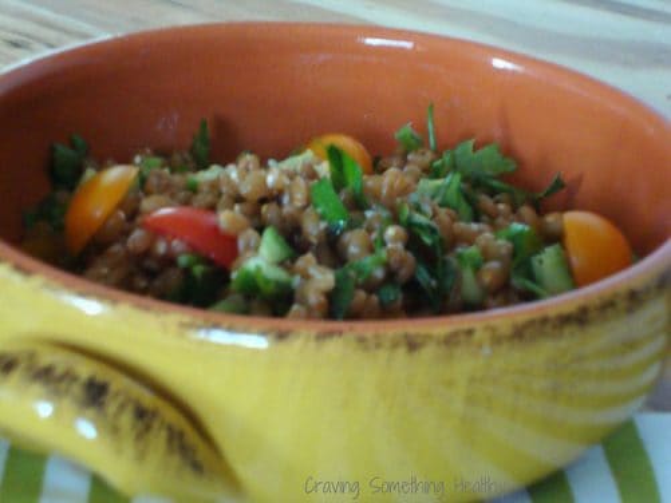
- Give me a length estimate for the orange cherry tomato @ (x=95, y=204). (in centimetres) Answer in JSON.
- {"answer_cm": 2.7}
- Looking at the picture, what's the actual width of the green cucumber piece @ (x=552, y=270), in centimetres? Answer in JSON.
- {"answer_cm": 1.2}
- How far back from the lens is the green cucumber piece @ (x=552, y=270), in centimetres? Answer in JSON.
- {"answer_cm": 37.7}
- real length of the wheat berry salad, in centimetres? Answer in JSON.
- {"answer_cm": 15.5}
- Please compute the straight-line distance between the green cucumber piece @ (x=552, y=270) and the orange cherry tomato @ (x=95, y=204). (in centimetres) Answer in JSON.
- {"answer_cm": 12.1}
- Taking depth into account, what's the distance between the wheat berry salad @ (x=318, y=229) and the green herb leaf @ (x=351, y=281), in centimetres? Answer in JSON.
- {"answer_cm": 2.6}
